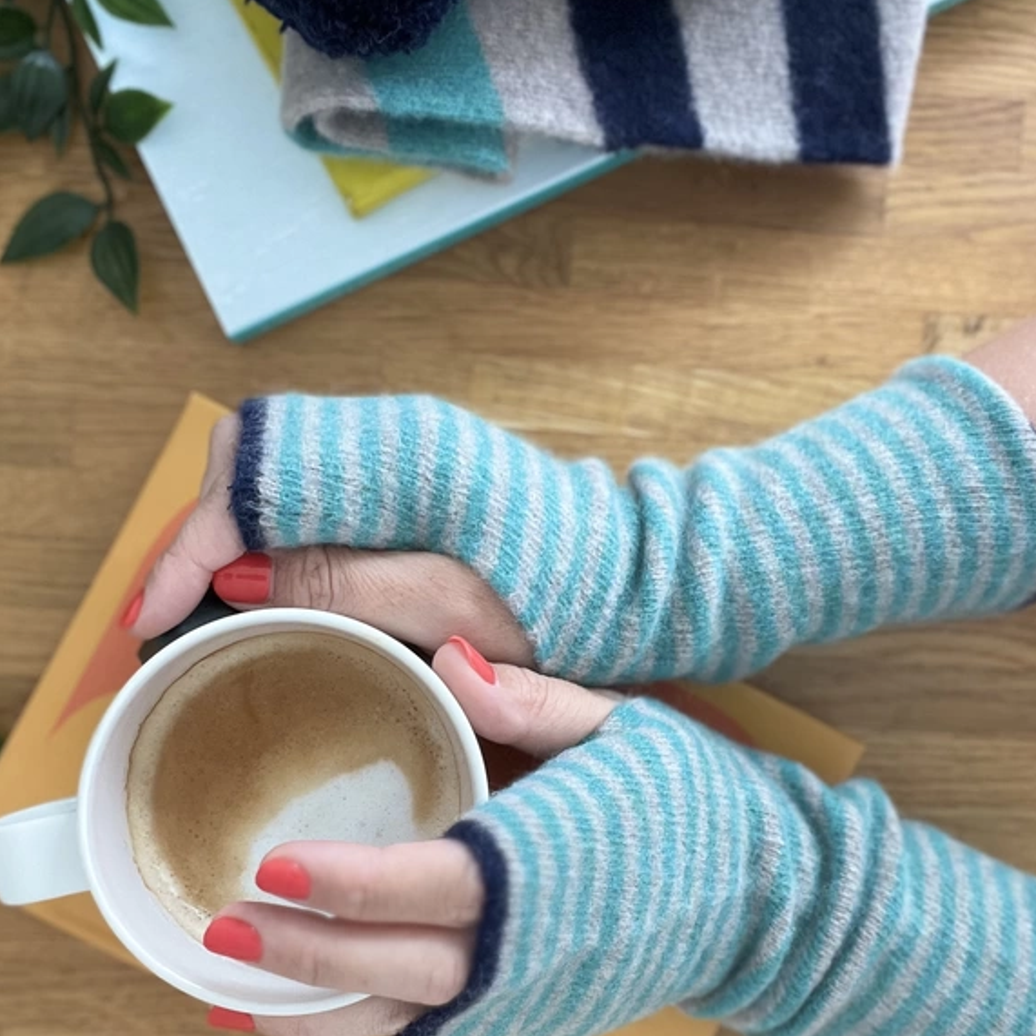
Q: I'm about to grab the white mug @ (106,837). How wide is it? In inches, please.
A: It's about 4 in across.
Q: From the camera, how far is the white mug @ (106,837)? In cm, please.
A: The depth is 38 cm.
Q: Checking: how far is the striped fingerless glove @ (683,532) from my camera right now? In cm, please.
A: Looks like 43 cm.
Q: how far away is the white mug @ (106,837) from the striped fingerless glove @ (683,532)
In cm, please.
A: roughly 16 cm
